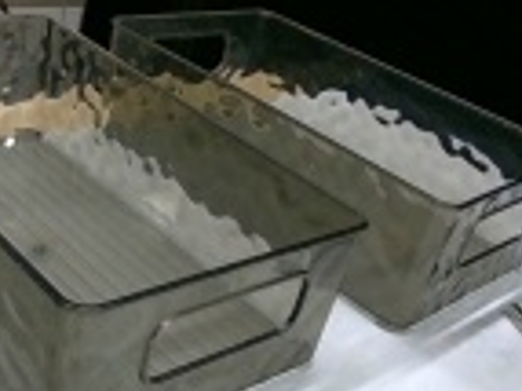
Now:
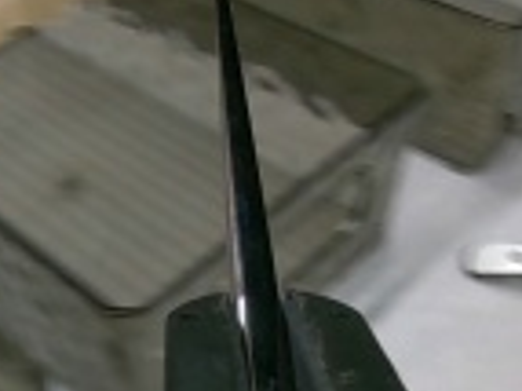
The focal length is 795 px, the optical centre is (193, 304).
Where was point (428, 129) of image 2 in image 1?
[362, 289]
